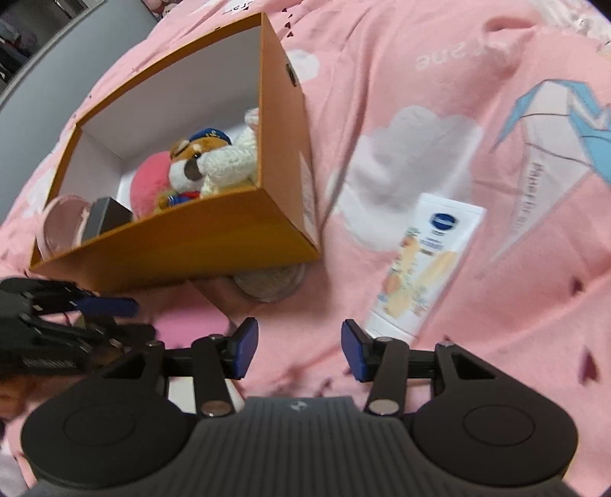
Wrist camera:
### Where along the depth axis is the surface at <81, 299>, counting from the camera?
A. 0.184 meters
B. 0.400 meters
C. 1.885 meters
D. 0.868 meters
A. 0.184 meters

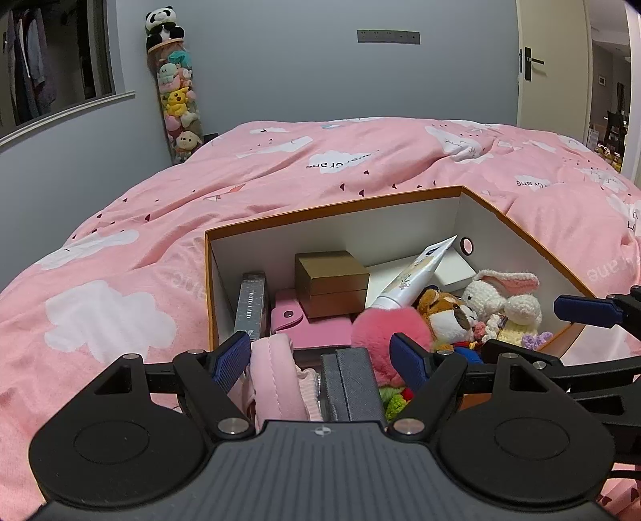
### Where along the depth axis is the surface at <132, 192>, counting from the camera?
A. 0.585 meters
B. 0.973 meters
A. 0.585 meters

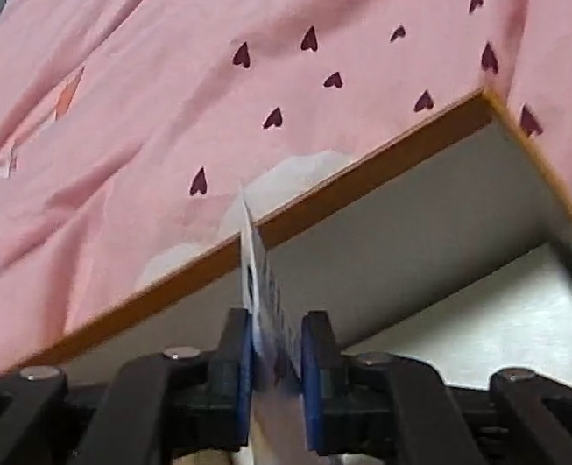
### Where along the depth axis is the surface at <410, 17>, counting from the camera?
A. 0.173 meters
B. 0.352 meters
B. 0.352 meters

